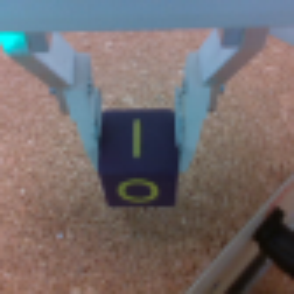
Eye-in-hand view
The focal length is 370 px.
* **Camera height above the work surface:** 22 cm.
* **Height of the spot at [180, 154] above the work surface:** 6 cm.
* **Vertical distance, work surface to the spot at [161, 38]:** 0 cm.
